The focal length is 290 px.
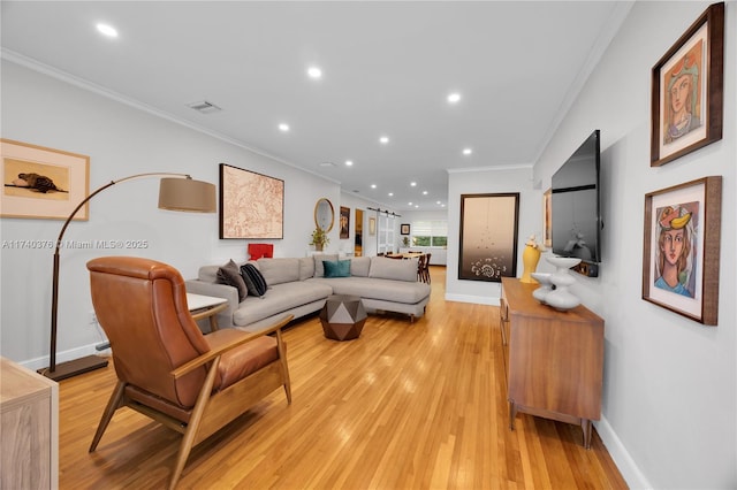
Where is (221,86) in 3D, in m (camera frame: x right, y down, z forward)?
(-1.40, -1.51, 2.76)

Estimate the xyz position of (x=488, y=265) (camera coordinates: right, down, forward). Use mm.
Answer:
(2326, 390, 5594)

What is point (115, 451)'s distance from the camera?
5.51ft

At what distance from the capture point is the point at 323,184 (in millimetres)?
6547

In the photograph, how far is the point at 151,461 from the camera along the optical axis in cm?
162

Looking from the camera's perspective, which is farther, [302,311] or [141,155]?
[302,311]

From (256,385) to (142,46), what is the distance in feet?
8.59

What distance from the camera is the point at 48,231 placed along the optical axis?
2.60 metres

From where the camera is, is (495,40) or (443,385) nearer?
(495,40)

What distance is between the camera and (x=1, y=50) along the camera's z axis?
2279 mm

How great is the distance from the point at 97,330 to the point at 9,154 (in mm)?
1725

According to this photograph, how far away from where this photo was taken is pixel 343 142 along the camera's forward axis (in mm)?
4242

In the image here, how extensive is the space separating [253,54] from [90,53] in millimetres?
1316

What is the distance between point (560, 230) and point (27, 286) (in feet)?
15.4

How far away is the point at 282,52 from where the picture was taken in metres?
2.21

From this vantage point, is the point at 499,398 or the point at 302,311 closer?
the point at 499,398

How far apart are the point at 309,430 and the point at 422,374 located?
122 centimetres

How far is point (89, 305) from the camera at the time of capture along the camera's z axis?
2.88 m

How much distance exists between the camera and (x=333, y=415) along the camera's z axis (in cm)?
206

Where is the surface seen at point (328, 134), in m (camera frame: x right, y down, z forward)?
(-0.54, -1.50, 3.92)

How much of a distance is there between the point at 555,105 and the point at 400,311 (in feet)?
10.4

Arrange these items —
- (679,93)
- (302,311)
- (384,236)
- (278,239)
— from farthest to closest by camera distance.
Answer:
(384,236), (278,239), (302,311), (679,93)

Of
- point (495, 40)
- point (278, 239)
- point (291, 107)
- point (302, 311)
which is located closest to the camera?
point (495, 40)
